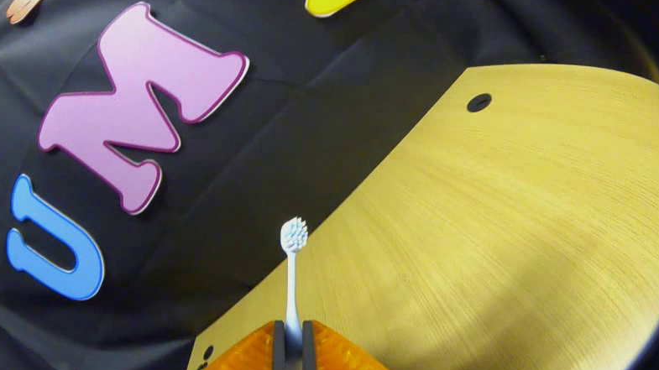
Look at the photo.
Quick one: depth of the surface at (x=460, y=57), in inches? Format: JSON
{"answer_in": 18.6}
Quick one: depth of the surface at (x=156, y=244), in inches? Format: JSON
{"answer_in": 17.2}
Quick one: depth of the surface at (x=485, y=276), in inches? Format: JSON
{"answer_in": 8.0}
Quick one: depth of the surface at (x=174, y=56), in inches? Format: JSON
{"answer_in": 12.3}
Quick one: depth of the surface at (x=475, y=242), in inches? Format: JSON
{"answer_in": 9.4}
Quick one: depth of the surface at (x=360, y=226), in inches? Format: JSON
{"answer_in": 17.0}
